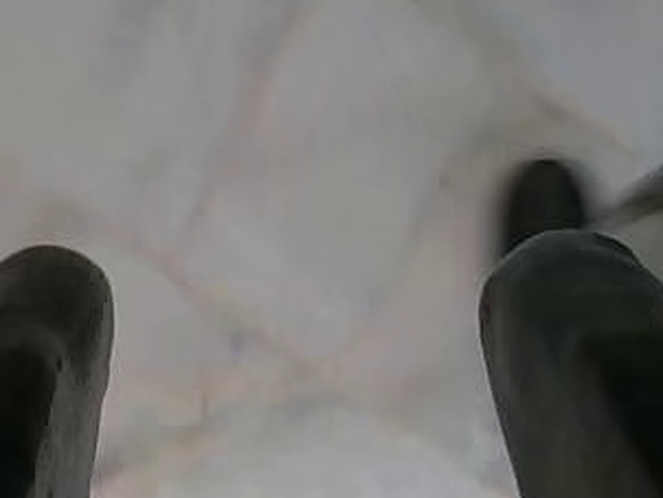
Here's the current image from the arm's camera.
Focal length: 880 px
What's the camera depth reading for the marble floor at (273, 53)?
[A] 45 inches [B] 6 inches [C] 12 inches [D] 23 inches
[D]

Need depth of the spot at (574, 209) from the camera.
[A] 33 inches [B] 48 inches [C] 68 inches [D] 23 inches
[D]

Tell me the distance from the viewpoint to the spot at (345, 218).
[A] 2 inches [B] 11 inches [C] 24 inches [D] 5 inches
[C]

